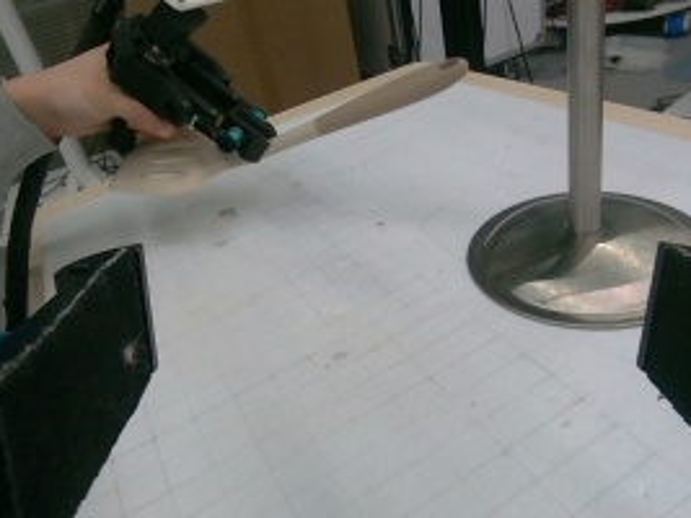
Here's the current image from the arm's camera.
<question>Less than 100 cm between the lens and the spot at pixel 549,125? (yes/no)</question>
<answer>Yes.</answer>
<question>what depth is the spot at pixel 606,234 at</question>
<answer>Roughly 35.7 cm.</answer>
<question>Depth reading at the spot at pixel 402,32?</question>
<answer>Roughly 211.0 cm.</answer>
